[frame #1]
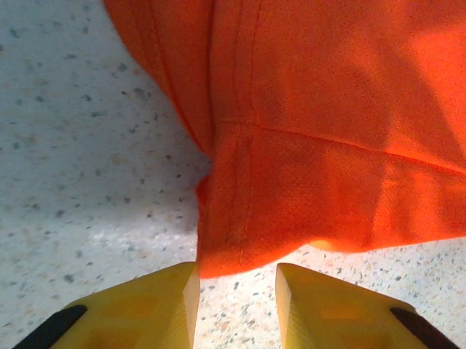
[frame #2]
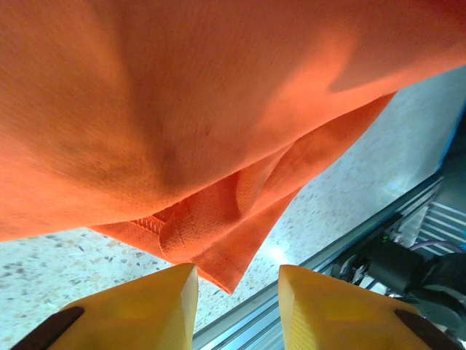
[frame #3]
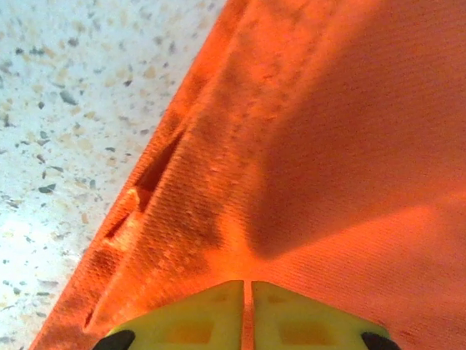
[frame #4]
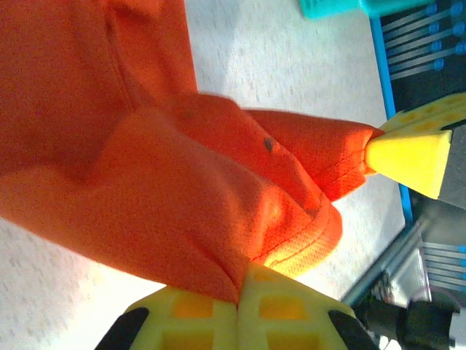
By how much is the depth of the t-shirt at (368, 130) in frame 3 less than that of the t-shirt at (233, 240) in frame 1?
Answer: 20 millimetres
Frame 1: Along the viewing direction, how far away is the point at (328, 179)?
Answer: 125 millimetres
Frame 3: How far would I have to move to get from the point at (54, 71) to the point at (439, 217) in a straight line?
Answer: 128 millimetres
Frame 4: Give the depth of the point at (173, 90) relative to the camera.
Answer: 267 millimetres
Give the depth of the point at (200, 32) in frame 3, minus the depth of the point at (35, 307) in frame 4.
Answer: -129 millimetres
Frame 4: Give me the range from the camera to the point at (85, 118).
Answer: 225 millimetres
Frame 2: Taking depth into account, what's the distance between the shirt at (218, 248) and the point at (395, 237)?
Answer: 419 millimetres
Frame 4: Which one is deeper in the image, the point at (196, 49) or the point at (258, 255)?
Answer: The point at (196, 49)
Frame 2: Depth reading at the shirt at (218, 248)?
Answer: 175 millimetres
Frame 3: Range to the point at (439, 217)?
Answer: 110 millimetres
